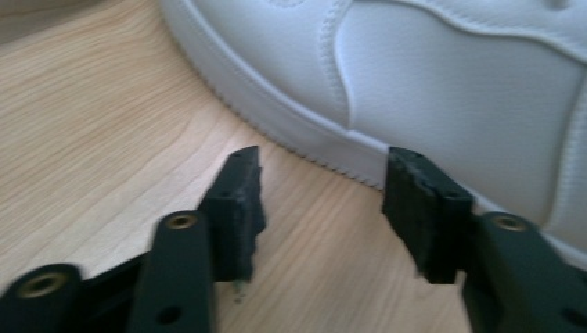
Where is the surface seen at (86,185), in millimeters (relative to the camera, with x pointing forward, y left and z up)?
(116, 81, -7)

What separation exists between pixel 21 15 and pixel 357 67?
0.152 meters

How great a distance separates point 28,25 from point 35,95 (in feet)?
0.122

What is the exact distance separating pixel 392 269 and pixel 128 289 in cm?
10.8

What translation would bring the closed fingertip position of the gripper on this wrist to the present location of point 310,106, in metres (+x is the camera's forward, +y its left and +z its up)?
(0.007, 0.003, 0.026)

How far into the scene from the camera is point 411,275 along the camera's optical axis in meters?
0.136

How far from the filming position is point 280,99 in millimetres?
122

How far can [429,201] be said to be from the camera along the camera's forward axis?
0.244 feet

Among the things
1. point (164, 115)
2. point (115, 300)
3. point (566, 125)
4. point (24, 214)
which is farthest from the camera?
point (164, 115)

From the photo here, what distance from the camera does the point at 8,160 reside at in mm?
113

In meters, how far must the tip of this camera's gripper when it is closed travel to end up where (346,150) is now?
0.022

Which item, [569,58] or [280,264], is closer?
[569,58]

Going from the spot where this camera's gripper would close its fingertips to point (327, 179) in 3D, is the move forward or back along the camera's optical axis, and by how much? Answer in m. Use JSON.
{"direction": "forward", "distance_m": 0.031}

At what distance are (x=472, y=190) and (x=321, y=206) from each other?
0.060 metres

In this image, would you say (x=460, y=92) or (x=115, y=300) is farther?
(x=460, y=92)

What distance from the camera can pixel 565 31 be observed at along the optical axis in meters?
0.078

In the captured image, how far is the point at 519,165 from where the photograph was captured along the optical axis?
0.099 meters

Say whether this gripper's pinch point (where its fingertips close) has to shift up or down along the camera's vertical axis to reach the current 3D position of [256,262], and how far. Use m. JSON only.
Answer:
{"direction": "down", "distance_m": 0.037}

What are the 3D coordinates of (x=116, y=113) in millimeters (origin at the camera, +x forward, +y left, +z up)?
(130, 77, 23)

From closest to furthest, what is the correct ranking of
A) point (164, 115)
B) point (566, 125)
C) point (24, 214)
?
point (566, 125), point (24, 214), point (164, 115)

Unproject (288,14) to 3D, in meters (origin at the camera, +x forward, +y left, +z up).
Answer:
(0.107, 0.002, 0.054)

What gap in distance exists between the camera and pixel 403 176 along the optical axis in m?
0.088

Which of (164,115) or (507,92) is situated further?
(164,115)

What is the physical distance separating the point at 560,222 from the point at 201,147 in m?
0.139

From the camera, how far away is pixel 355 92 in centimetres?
11.0

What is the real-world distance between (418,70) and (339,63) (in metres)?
0.027

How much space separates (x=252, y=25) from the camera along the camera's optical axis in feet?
0.371
